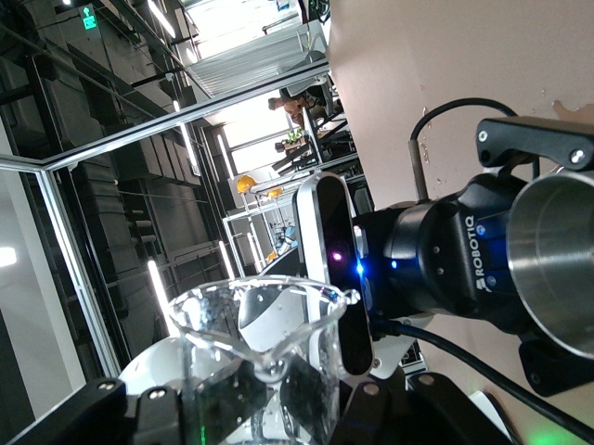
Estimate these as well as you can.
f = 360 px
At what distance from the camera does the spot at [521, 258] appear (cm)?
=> 15.6 cm
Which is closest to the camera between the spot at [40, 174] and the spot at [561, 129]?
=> The spot at [561, 129]
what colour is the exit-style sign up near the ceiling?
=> the sign is green with white markings.
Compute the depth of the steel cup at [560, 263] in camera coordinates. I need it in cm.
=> 14.6 cm
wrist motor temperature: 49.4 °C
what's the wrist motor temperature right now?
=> 49.4 °c
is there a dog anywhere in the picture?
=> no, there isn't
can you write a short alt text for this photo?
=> a sideways view from a robot's wrist camera shows a clear container near the gripper, with another robotic gripper and a workshop behind it.
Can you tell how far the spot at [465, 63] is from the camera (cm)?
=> 41.2 cm
